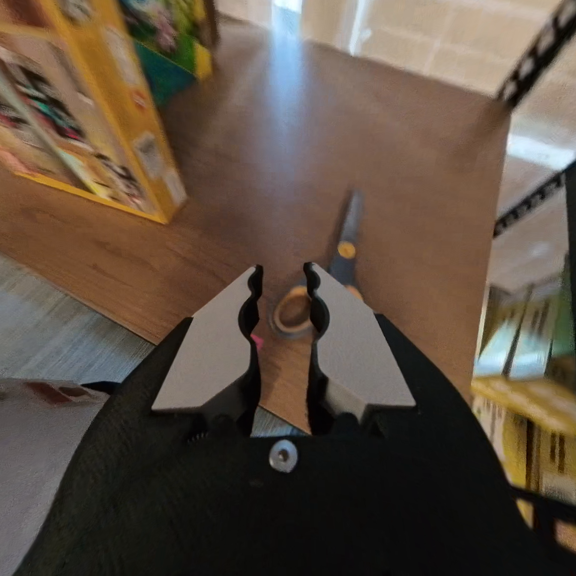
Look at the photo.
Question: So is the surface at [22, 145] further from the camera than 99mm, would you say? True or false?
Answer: true

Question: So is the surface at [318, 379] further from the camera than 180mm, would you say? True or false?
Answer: false

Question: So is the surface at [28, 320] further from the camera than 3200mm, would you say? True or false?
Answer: false

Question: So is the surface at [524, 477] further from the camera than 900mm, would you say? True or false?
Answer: false

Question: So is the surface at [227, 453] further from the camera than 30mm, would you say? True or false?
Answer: true

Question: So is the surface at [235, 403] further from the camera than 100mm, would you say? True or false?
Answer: false

